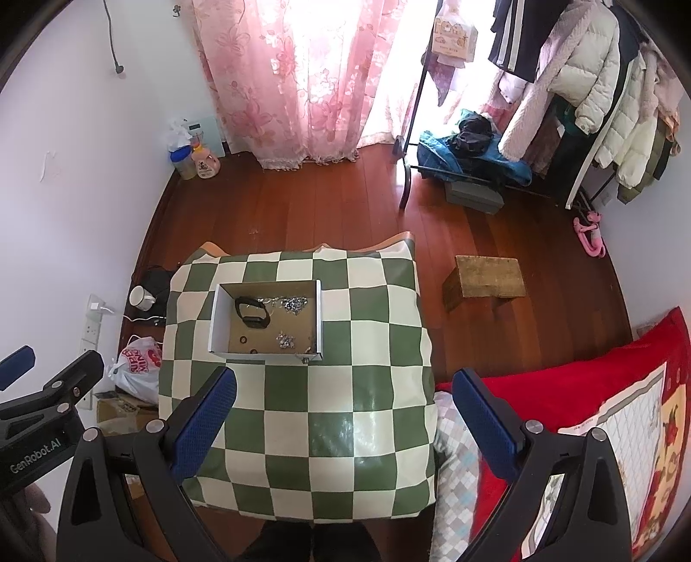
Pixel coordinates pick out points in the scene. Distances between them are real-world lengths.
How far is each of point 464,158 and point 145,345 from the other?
5.241ft

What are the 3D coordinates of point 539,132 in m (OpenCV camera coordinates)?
(1.236, -1.019, 1.098)

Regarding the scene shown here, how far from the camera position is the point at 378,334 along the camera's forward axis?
471mm

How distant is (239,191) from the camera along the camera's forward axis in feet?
4.000

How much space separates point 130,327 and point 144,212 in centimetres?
55.8

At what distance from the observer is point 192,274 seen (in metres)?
0.550

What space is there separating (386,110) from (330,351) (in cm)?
133.3

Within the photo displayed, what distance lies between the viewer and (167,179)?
1159 mm

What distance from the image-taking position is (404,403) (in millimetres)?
439

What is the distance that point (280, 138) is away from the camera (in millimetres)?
1119

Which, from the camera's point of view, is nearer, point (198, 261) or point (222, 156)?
point (198, 261)

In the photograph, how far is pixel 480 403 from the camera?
85mm

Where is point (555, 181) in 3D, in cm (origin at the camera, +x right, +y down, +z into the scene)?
(98.9, -52.2, 86.5)

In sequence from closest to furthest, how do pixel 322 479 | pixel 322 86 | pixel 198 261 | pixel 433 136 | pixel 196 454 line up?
pixel 196 454 → pixel 322 479 → pixel 198 261 → pixel 322 86 → pixel 433 136

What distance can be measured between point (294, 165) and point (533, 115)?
1139 millimetres

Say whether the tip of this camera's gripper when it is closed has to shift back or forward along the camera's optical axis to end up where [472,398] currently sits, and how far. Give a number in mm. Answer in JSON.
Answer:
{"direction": "back", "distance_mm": 38}

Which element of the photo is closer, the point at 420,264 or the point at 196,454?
the point at 196,454

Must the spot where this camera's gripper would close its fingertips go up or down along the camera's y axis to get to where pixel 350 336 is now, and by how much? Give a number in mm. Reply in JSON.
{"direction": "down", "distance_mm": 39}

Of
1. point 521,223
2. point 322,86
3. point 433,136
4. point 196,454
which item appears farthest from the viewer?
point 521,223

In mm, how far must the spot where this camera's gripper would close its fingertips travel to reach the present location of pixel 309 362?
329

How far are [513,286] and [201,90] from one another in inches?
66.56

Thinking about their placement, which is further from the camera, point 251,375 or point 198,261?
point 198,261

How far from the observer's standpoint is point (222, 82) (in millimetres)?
754

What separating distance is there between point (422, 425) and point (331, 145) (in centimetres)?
124.5

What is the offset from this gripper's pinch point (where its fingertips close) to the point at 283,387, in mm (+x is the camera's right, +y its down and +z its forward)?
(-102, 122, 296)

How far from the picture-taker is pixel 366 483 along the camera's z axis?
1.234 ft

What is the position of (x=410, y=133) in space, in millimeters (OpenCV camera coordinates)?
(294, -701, 992)
